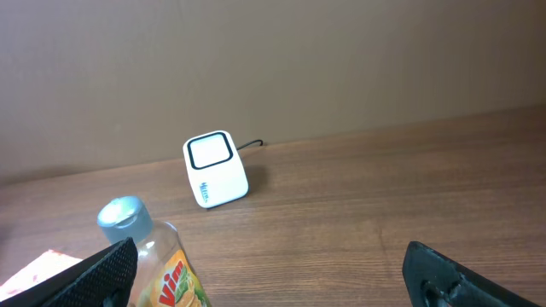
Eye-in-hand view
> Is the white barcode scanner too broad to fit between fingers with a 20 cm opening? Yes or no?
no
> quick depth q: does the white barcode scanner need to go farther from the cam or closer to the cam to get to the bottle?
closer
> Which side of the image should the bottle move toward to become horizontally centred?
right
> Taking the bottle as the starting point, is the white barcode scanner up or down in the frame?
up
